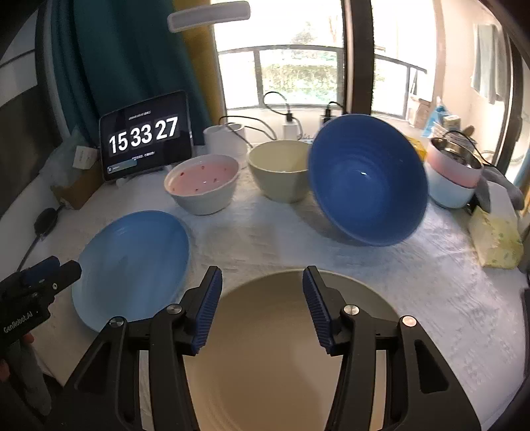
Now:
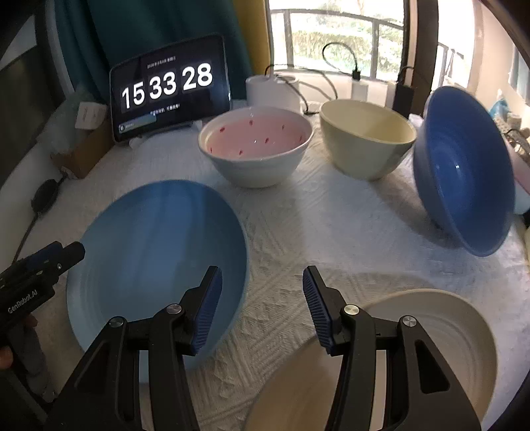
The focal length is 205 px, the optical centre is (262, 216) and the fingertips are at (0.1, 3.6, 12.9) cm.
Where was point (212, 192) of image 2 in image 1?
[175, 219]
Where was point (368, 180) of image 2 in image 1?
[289, 202]
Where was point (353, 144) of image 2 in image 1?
[266, 177]
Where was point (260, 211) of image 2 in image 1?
[206, 230]
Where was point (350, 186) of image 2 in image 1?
[273, 208]
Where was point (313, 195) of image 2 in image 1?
[243, 217]
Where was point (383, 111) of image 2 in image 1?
[305, 145]
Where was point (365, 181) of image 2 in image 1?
[286, 203]
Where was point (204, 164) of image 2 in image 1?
[171, 200]
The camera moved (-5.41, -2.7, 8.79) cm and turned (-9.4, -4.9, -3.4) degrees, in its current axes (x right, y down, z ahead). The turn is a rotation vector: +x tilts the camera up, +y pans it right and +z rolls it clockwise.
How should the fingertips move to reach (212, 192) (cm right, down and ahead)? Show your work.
Same point in image 1: (175, 219)
Lens distortion: too large to triangulate
Estimated depth ≈ 18.0 cm
Right of the camera = (x - centre x) * depth / focal length = (212 - 262) * 18.0 / 205 = -4.4 cm
Down from the camera = (y - centre y) * depth / focal length = (192 - 216) * 18.0 / 205 = -2.1 cm
From the fingertips = (right, down, depth) - fingertips = (-4.4, -2.1, 18.0) - (0.1, 3.6, 12.9) = (-4.5, -5.7, 5.1) cm
Would closing now pinch that exact spot? no
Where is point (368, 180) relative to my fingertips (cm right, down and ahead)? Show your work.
Same point in image 1: (289, 202)
Lens distortion: too large to triangulate
Estimated depth ≈ 21.6 cm
Right of the camera ≈ 12.6 cm
Down from the camera ≈ -4.3 cm
From the fingertips = (right, down, depth) - fingertips = (12.6, -4.3, 21.6) - (0.1, 3.6, 12.9) = (12.5, -7.9, 8.7) cm
Would closing now pinch that exact spot? no
